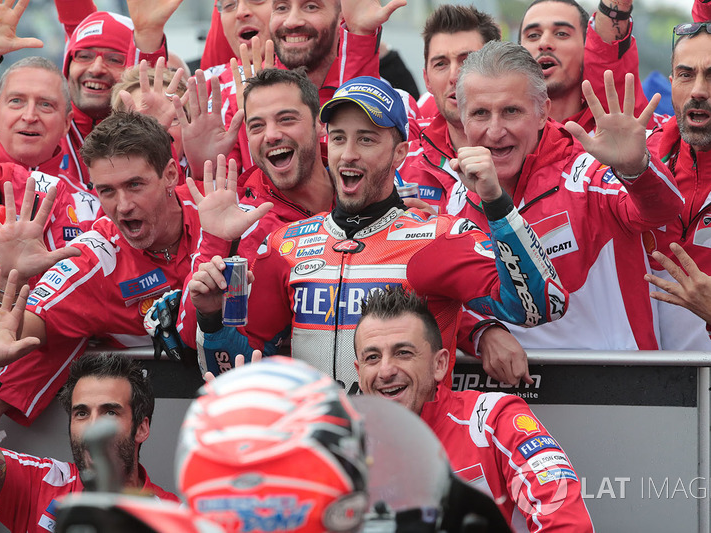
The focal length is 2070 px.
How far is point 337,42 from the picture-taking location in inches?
456

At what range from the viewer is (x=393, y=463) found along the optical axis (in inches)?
147

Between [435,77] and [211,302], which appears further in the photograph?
[435,77]

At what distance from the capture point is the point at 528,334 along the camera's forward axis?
8797 millimetres

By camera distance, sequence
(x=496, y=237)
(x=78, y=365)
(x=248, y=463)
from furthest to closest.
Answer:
1. (x=78, y=365)
2. (x=496, y=237)
3. (x=248, y=463)

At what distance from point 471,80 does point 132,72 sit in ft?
9.97

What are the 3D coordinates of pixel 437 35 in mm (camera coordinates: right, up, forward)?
(436, 1229, 11008)

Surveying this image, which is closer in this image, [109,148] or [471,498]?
[471,498]

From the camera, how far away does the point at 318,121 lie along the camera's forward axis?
32.2 feet

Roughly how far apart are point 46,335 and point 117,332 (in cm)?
33

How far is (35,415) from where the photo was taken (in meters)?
8.91

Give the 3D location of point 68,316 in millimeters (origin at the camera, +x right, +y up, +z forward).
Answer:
(-1212, -211, 8733)

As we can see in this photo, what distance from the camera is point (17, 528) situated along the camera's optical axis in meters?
8.35

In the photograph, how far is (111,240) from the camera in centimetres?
927

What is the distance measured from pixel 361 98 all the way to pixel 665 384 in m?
1.69

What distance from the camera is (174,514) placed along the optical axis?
2842mm

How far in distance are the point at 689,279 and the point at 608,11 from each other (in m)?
3.04

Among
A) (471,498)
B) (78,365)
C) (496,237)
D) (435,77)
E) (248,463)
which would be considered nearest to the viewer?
(248,463)

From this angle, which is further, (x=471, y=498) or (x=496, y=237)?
(x=496, y=237)

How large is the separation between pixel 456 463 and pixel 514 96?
2.18m

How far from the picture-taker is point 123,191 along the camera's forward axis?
358 inches

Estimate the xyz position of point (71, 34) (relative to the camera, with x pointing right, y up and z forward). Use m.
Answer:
(-1.94, 1.59, 14.15)

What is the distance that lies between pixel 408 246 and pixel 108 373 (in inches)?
53.4
